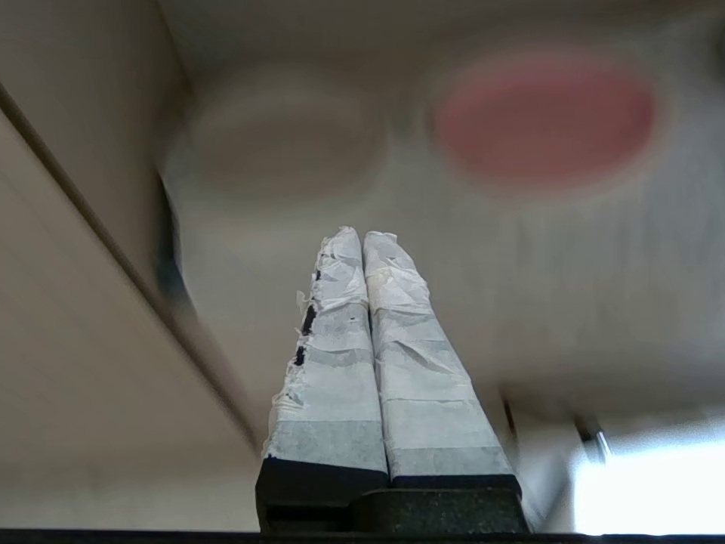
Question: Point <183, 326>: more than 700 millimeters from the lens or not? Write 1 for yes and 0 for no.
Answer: 0

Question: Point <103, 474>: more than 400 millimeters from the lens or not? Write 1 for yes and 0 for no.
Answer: 1

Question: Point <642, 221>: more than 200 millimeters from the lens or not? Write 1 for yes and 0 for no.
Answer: 1

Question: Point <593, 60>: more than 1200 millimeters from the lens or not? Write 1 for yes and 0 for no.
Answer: 0

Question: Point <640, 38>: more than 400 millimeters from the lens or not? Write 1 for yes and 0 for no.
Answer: 1

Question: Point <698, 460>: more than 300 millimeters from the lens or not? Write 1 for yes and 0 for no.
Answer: 1

